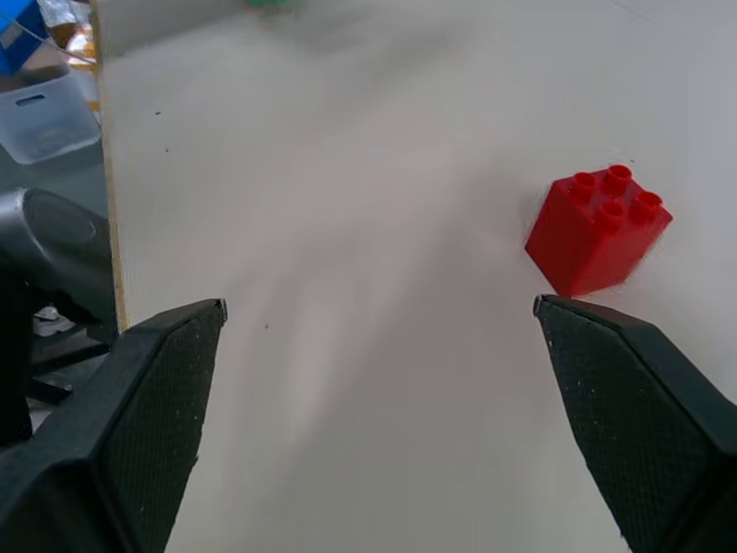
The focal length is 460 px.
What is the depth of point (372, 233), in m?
0.20
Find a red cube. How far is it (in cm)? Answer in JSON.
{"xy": [597, 232], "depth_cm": 15.8}
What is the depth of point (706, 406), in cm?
6.0
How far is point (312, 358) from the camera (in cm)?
16.4
